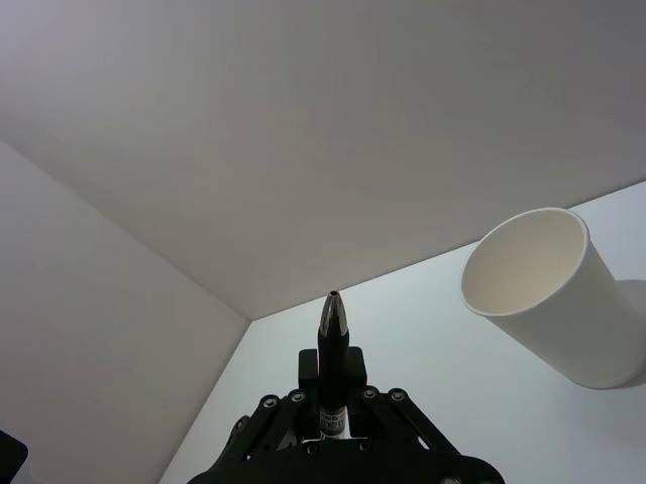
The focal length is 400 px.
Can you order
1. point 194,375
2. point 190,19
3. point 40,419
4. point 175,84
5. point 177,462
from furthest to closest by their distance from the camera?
point 194,375 > point 177,462 > point 40,419 > point 175,84 > point 190,19

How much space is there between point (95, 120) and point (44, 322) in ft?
1.244

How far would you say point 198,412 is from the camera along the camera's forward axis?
804 millimetres

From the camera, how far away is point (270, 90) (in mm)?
431

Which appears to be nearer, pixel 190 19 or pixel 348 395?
pixel 348 395

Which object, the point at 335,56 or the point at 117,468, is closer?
the point at 335,56

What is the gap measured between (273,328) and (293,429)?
663 mm

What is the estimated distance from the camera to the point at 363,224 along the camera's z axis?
0.544m

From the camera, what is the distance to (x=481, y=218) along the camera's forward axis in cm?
46.2

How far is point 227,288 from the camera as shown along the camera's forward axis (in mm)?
861

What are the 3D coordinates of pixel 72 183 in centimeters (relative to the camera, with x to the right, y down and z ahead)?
(-46.7, -11.2, 74.2)

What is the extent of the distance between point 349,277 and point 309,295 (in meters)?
0.126

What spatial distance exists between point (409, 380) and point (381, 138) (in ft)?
0.871

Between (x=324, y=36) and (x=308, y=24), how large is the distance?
0.059ft

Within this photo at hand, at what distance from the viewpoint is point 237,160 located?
0.536 metres

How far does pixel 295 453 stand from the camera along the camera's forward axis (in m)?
0.107

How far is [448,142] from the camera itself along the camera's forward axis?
15.88 inches

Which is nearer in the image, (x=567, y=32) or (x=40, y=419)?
(x=567, y=32)

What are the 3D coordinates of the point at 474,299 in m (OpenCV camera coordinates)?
(0.110, 0.041, 0.282)

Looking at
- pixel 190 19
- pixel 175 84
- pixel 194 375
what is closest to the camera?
pixel 190 19

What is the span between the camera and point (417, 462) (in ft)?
0.336

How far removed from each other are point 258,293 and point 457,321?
48.1cm

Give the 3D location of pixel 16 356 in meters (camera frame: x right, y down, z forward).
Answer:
(-0.514, 0.193, 0.666)
